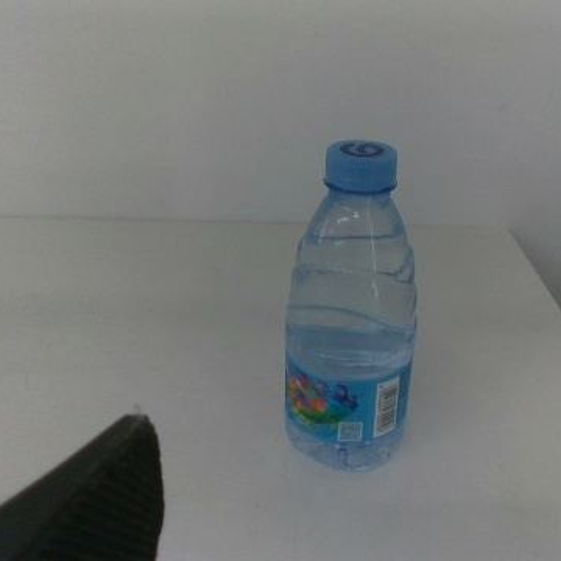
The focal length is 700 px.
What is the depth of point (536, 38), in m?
0.568
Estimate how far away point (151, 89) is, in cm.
57.3
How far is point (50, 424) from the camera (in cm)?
38.7
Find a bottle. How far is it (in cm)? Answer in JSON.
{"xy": [351, 301], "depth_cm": 32.5}
